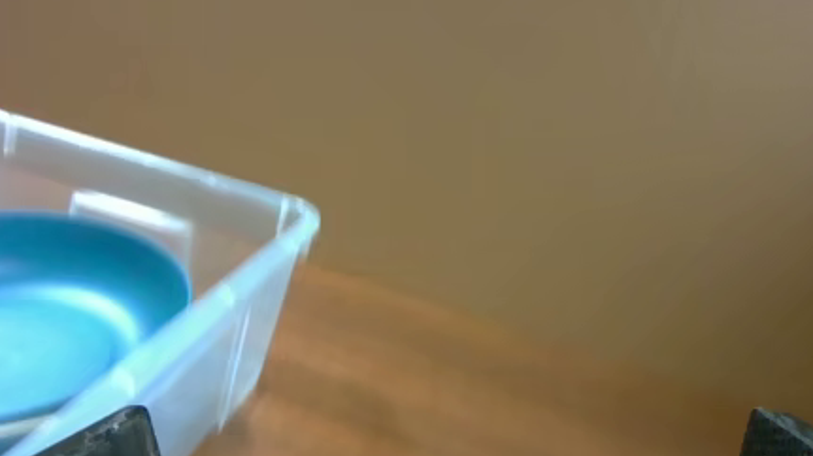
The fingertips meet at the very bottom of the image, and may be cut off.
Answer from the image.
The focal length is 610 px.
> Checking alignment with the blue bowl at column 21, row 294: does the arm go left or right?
left
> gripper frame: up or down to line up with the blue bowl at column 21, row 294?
down
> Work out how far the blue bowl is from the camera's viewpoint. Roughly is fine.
roughly 0.41 m
